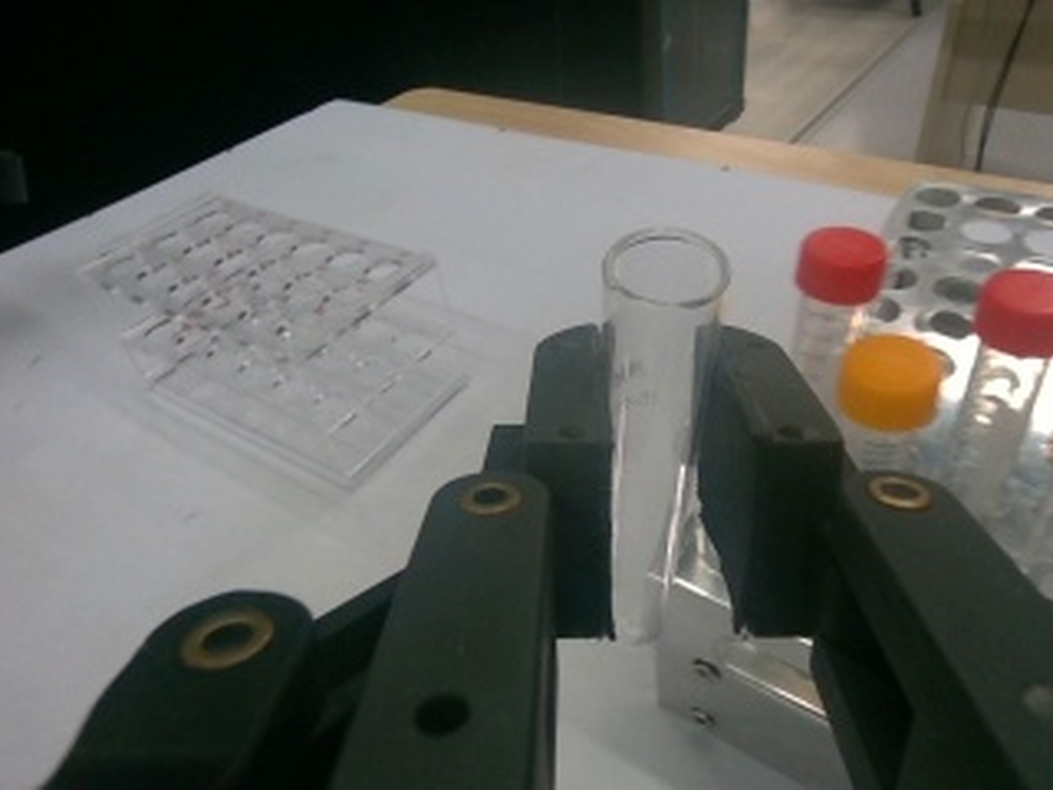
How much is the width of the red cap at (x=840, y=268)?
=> 1.9cm
